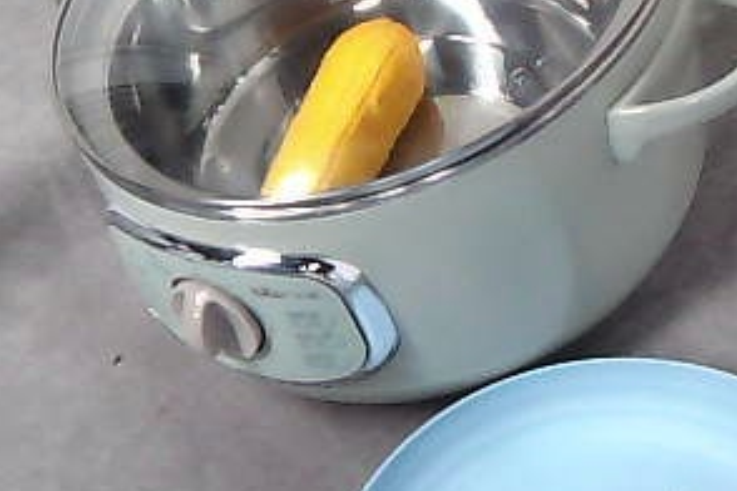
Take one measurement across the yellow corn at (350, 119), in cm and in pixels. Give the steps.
Real span ≈ 4.5 cm
Edges: (305, 96), (398, 144)
Span in pixels = √((398 - 305)² + (144 - 96)²) = 105 px
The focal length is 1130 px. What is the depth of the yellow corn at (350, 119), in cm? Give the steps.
Depth = focal length × real span / span in pixels = 1130 × 4.5 / 105 = 48.4 cm
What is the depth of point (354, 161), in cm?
46.2
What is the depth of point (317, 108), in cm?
46.9
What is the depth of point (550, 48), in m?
0.490
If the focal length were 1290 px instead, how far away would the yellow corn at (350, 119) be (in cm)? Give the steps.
Depth = focal length × real span / span in pixels = 1290 × 4.5 / 105 = 55.3 cm
